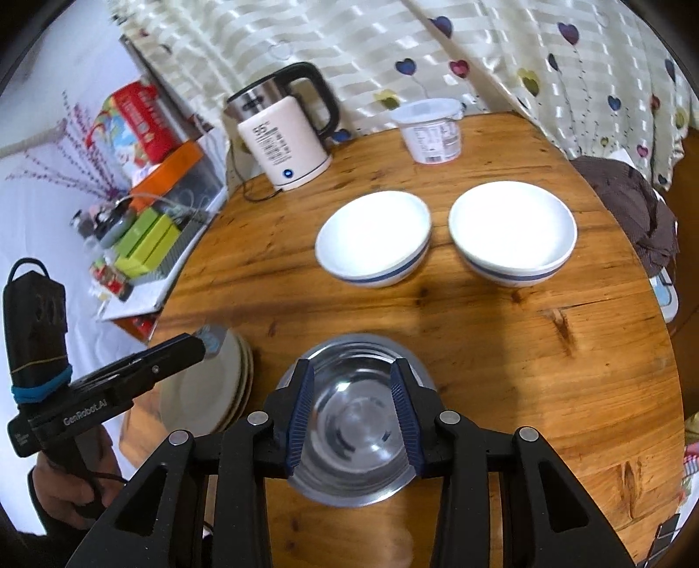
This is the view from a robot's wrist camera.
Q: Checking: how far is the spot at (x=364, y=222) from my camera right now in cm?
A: ~26.5 cm
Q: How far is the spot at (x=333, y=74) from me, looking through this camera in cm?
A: ~43.7 cm
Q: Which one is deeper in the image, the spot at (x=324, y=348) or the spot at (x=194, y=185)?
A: the spot at (x=194, y=185)
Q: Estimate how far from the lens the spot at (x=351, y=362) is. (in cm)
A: ~21.2 cm
